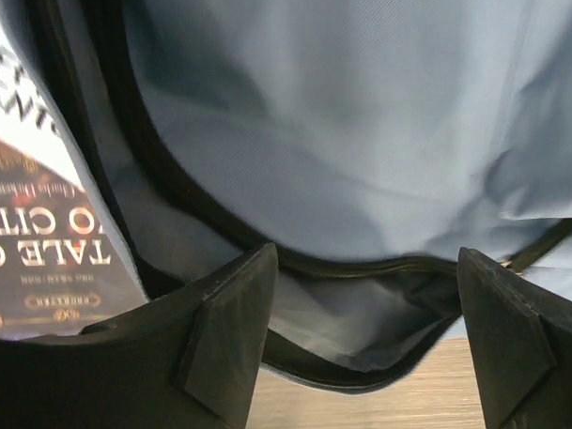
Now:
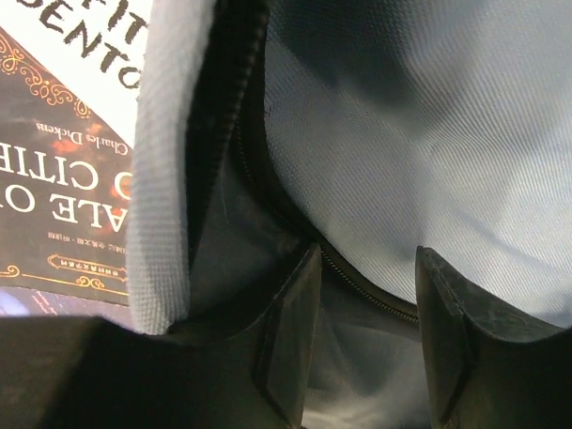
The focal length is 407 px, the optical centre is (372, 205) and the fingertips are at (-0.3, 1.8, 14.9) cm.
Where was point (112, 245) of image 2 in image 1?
[78, 276]
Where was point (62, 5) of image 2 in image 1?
out of view
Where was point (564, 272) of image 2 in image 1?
[440, 201]
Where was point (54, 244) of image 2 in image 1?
[28, 288]
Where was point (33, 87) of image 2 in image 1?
out of view
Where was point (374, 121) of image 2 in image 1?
[240, 124]
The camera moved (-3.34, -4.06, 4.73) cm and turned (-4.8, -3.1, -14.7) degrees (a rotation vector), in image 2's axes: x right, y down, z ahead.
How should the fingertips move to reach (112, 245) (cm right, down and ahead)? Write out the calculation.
In image 1: (78, 276)
Lens distortion: small
Corrected for the turn = (78, 276) rotated by (4.8, 3.1, 14.7) degrees = (107, 169)
Shift in y = 169 - 245 = -76 px
Pixels from centre = 169 - 205 = -36 px
Depth = (focal length × move down - pixels from centre × move ahead) / shift = (407 × (-4.06) - (-36) × 4.73) / (-76) = (-1652.42 - (-170.28)) / (-76) = -1482.14 / (-76) = 19.5 cm
Right of the camera = (x - centre x) × depth / focal length = (112 - 372) × 19.5 / 407 = -12.5 cm
Down from the camera = (y - centre y) × depth / focal length = (245 - 205) × 19.5 / 407 = 1.9 cm
From the fingertips = (right, down, depth) - fingertips = (-12.5, 1.9, 19.5) - (-0.3, 1.8, 14.9) = (-12.2, 0.1, 4.6) cm
Would the fingertips close on that exact spot? no
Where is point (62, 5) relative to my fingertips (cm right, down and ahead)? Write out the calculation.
In image 1: out of view, so can't triangulate
Depth by eye ≈ 13.0 cm
Right of the camera ≈ -10.1 cm
Down from the camera ≈ -6.5 cm
From the fingertips = (right, down, depth) - fingertips = (-10.1, -6.5, 13.0) - (-0.3, 1.8, 14.9) = (-9.8, -8.3, -1.9) cm
Would the fingertips close on that exact spot? no
